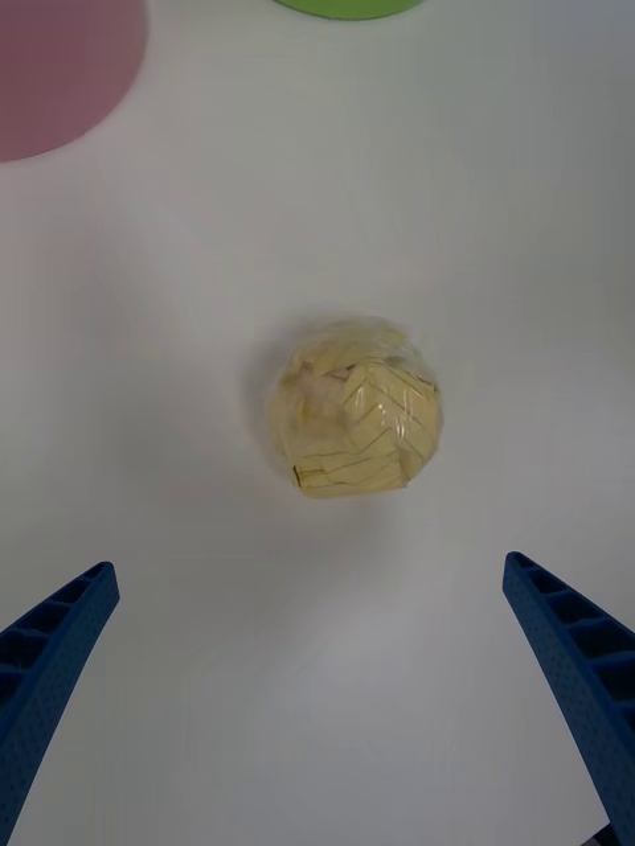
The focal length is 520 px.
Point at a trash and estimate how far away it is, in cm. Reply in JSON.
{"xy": [353, 423], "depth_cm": 16.6}
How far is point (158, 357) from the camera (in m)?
0.219
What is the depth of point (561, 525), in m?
0.232
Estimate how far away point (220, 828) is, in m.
0.192
